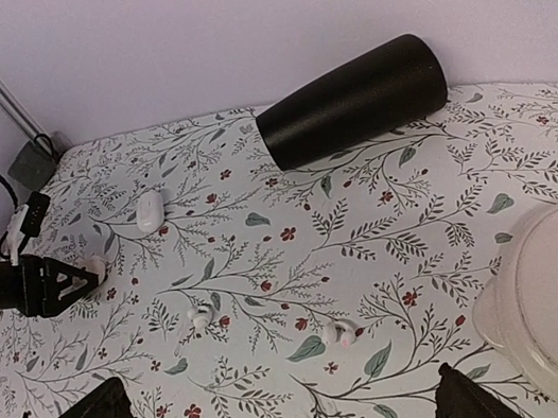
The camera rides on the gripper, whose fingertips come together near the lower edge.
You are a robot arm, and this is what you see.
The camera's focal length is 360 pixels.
**Question:** Figure out the three-component gripper-frame offset to the black cylinder at [388, 88]. Answer in cm. Round it. Leave out the unit. Use signs: + is right and up and forward.
**Answer:** 12, 6, 31

**Question:** The pale round dish at [546, 312] - right of the hand or not? Reply YES or NO.
**Answer:** YES

**Question:** If we only count the gripper's forward direction, how far is the pale round dish at [546, 312] from the fingertips, in cm? Round it. Leave out the unit.
**Answer:** 9

